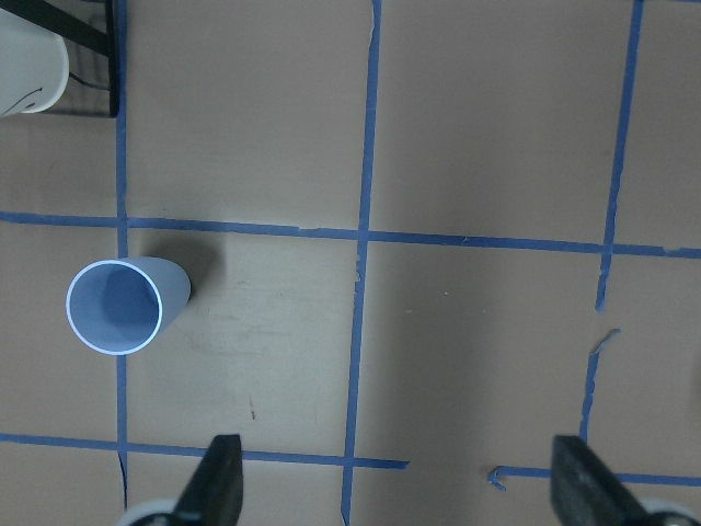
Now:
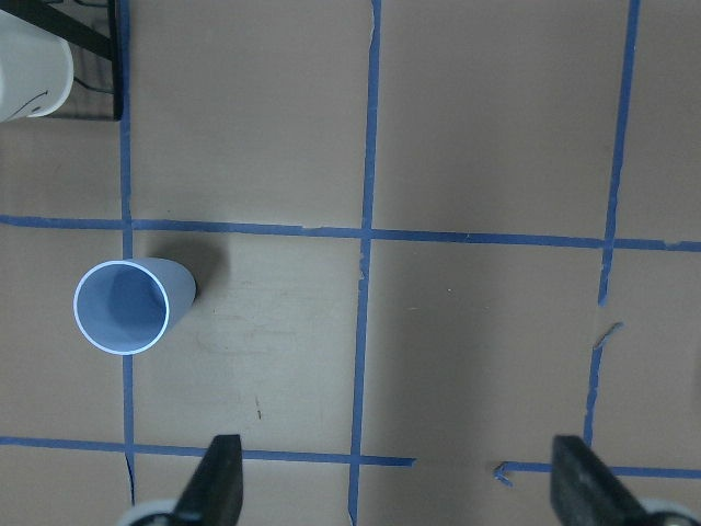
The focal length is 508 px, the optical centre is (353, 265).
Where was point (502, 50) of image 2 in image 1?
[503, 52]
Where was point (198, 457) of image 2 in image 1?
[191, 457]
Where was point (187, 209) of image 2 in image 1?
[183, 208]
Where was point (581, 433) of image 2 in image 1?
[578, 436]
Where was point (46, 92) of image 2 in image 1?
[41, 88]
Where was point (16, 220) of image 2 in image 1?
[11, 217]
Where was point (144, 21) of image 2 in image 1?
[141, 17]
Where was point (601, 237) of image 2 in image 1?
[600, 242]
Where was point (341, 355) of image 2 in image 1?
[336, 357]
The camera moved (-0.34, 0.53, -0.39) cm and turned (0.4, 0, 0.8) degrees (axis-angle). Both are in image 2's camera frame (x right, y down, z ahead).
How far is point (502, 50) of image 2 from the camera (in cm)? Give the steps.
Match in image 1: (503, 52)
Lens distortion: small
Without the rotation = (503, 52) rotated by (-0.4, 0, -0.8) degrees = (500, 54)
Parallax in y = 54 − 50 = 4 px, too small to triangulate
Depth by eye ≈ 48.1 cm
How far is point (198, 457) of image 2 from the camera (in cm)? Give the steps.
Match in image 1: (191, 457)
Lens distortion: small
Without the rotation = (191, 457) rotated by (-0.4, 0, -0.8) degrees = (193, 463)
Parallax in y = 463 − 457 = 6 px, too small to triangulate
Depth by eye ≈ 53.7 cm
